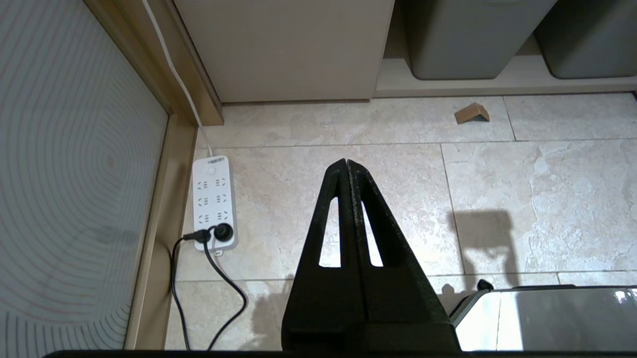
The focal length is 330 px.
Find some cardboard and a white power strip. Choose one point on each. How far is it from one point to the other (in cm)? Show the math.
Cardboard: at (474, 112), depth ≈ 82.5 cm
White power strip: at (213, 198), depth ≈ 74.5 cm
Gap in the image plane ≈ 67.7 cm
Depth gap = 82.5 - 74.5 = 8.0 cm
Total distance = sqrt(gap in the image plane^2 + depth gap^2) = sqrt(67.7^2 + 8.0^2) = 68.2 cm
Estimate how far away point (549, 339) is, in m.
0.426
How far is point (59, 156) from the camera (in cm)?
42.9
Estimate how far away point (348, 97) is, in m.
0.854
